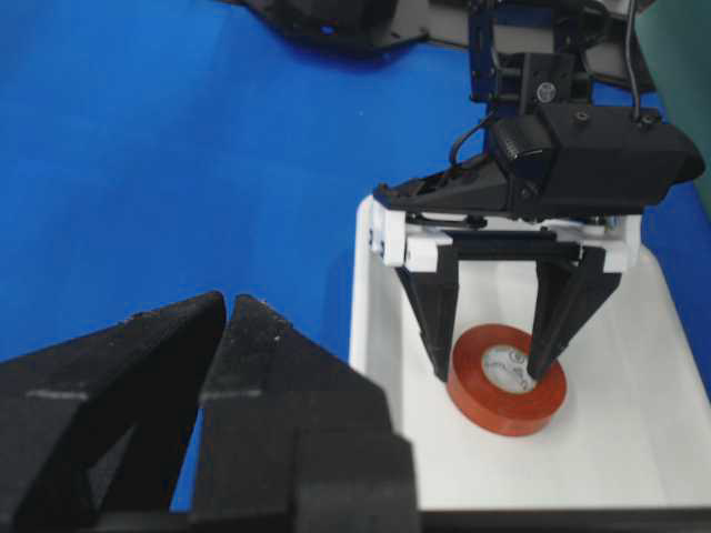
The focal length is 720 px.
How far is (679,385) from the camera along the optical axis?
447 millimetres

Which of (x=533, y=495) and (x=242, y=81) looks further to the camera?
(x=242, y=81)

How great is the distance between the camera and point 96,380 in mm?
75

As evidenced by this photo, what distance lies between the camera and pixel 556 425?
426 mm

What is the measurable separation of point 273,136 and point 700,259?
355 mm

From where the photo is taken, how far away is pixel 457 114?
0.65 meters

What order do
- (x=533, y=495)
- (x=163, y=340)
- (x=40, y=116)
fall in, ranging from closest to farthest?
(x=163, y=340) → (x=533, y=495) → (x=40, y=116)

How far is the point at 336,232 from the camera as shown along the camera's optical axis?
1.689 feet

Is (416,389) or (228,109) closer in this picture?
(416,389)

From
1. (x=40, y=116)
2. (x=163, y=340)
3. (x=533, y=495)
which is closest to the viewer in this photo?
(x=163, y=340)

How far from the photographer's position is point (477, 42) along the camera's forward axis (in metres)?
0.40

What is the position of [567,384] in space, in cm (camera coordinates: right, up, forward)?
(13.5, -6.8, 45.1)

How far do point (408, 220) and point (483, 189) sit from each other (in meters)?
0.04

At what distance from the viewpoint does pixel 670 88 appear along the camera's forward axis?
715mm

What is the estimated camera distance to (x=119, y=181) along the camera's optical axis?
0.51 metres

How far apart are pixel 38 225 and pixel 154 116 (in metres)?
0.15

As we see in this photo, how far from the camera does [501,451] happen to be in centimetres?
40.6

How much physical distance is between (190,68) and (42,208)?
20.9 cm

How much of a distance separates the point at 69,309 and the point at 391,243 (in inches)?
7.89

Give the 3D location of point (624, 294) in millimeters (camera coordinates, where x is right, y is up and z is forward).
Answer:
(194, -13, 510)

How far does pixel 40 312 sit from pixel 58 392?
1.242 ft

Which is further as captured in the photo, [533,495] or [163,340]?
[533,495]

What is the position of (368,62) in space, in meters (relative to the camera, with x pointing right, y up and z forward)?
(0.017, 0.203, 0.686)
